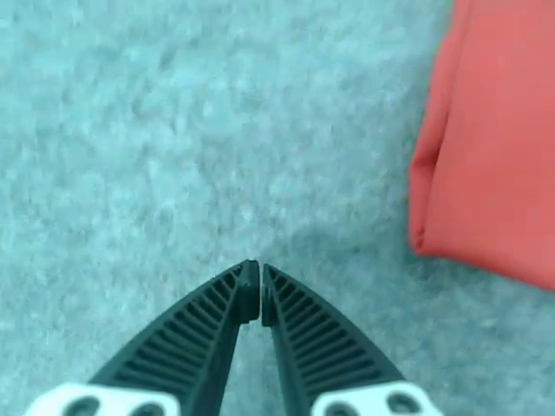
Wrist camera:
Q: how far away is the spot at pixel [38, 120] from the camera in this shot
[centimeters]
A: 18.6cm
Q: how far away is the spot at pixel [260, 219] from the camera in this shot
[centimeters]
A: 17.0cm
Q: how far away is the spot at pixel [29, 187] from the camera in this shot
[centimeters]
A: 17.6cm
